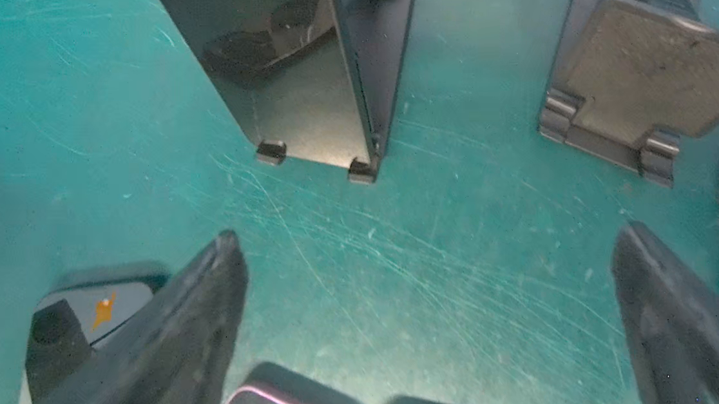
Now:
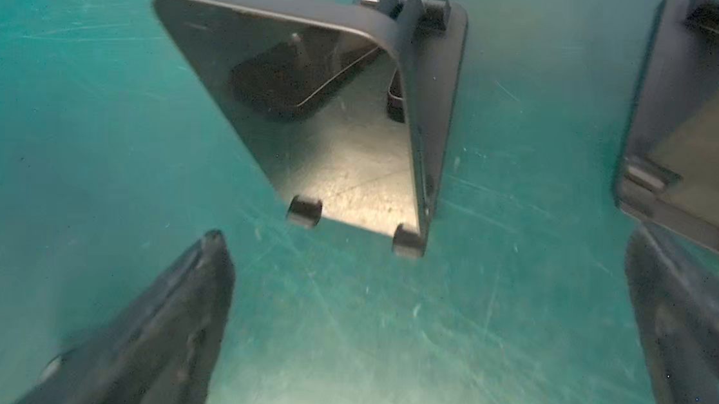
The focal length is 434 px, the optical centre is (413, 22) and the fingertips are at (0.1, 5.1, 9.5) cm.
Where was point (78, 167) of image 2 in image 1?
[61, 132]
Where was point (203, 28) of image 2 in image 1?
out of view
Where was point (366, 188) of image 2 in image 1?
[325, 129]
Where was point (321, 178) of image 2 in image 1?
[286, 122]
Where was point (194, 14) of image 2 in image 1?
out of view
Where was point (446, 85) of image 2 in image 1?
[395, 40]
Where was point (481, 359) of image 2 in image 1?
[427, 269]
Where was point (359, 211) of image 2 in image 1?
[318, 148]
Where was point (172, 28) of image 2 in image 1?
out of view
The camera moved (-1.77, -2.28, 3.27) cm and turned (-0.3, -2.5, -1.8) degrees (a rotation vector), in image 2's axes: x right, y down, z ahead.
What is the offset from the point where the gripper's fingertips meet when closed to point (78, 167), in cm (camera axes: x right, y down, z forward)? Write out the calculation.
Match in image 1: (61, 132)
Lens distortion: small
With the camera's turn undone = (61, 132) rotated by (0.3, 2.5, 1.8) degrees = (89, 116)
Disparity in y = 116 - 167 = -51 px
Pixels from centre = 116 - 22 = 94 px
Depth = (focal length * move down - pixels from centre * move ahead) / disparity = (434 * (-2.28) - 94 * 3.27) / (-51) = (-989.52 - 307.38) / (-51) = -1296.9 / (-51) = 25.4 cm
Right of the camera ~ -19.7 cm
Down from the camera ~ 8.0 cm
From the fingertips = (right, down, depth) - fingertips = (-19.7, 8.0, 25.4) - (0.1, 5.1, 9.5) = (-19.8, 2.9, 15.9) cm
Between the fingers? no
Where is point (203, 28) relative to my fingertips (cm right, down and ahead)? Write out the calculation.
Match in image 1: out of view, so can't triangulate
Depth ~ 11.4 cm
Right of the camera = (x - centre x) * depth / focal length = (203 - 413) * 11.4 / 434 = -5.5 cm
Down from the camera = (y - centre y) * depth / focal length = (28 - 22) * 11.4 / 434 = 0.2 cm
From the fingertips = (right, down, depth) - fingertips = (-5.5, 0.2, 11.4) - (0.1, 5.1, 9.5) = (-5.6, -4.9, 1.9) cm
Between the fingers? no
